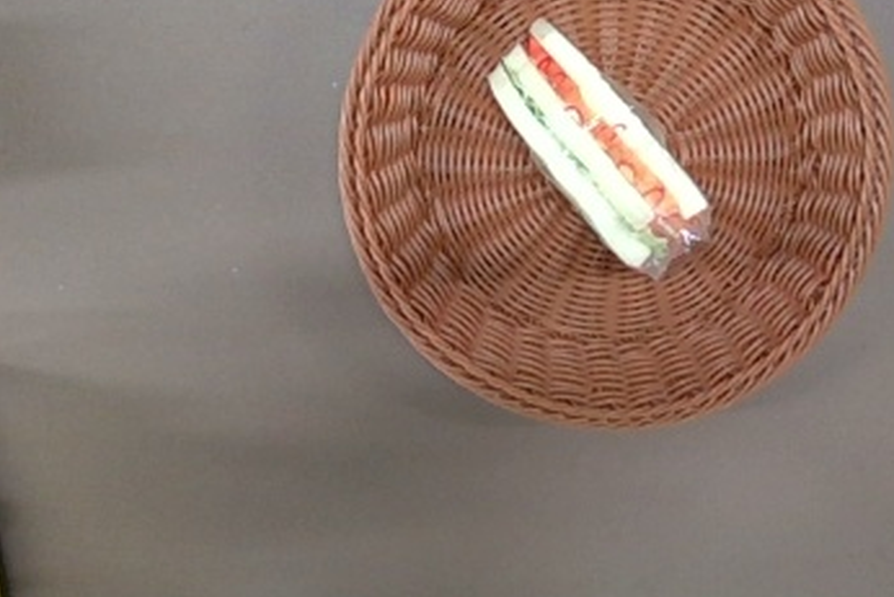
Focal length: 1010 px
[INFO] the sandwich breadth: 51 millimeters
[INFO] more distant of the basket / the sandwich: the basket
